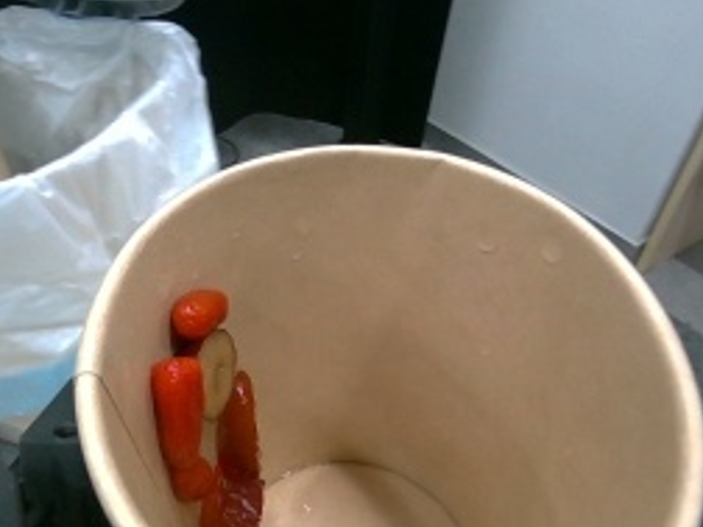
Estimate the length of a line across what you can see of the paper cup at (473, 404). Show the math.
True span ≈ 7.2 cm
Edge pixels: (76, 404), (698, 404)
Span in pixels = 698 − 76 = 622 px
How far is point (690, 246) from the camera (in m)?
1.601
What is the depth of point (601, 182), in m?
1.525
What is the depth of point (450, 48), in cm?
174.9
